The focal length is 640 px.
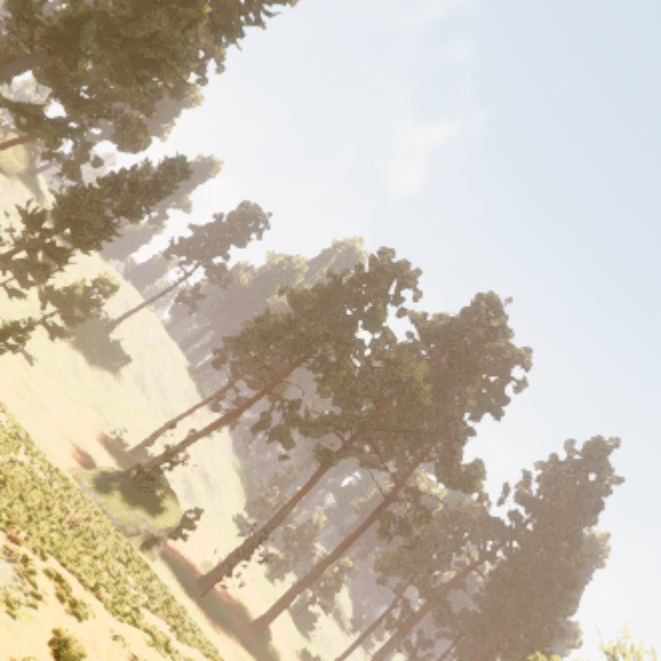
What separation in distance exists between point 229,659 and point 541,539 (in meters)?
44.8

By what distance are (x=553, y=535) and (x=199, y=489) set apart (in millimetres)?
41316

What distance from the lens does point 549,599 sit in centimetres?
6531

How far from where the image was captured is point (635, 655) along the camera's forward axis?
5466 centimetres

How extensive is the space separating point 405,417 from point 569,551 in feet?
90.1

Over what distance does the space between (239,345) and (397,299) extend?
14.3 m

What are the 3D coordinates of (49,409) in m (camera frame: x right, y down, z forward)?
(-18.60, 5.30, 47.48)

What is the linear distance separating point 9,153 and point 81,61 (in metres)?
45.8

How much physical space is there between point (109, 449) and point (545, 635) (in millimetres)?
46489

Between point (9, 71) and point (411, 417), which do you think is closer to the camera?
point (9, 71)

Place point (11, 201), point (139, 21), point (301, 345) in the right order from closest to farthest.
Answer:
point (139, 21) < point (301, 345) < point (11, 201)

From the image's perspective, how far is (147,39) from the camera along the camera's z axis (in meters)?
37.4

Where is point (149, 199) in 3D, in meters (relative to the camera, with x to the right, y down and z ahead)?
(-11.90, -9.06, 45.94)

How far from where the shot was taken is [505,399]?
6412 centimetres

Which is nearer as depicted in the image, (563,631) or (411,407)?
(411,407)

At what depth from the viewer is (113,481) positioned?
133ft

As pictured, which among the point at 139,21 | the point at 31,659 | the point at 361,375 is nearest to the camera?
the point at 31,659

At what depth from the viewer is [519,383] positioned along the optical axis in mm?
62809

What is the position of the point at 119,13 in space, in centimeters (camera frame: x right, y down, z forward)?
(-1117, -1744, 3661)

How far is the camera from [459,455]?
56.9 m

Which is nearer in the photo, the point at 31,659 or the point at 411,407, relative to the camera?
the point at 31,659

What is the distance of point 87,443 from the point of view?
54.2 metres

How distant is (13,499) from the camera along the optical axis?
21113 millimetres
